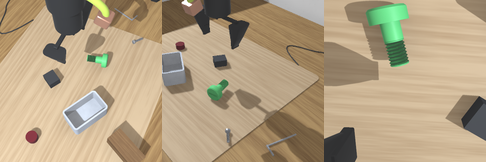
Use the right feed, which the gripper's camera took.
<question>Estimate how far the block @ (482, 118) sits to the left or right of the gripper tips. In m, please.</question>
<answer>Right 0.053 m</answer>
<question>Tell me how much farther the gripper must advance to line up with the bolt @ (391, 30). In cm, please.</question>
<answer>8.9 cm</answer>
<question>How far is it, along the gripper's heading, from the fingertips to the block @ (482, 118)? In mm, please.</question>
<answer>98 mm</answer>
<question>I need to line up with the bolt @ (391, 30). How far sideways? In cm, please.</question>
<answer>Left 4.1 cm</answer>
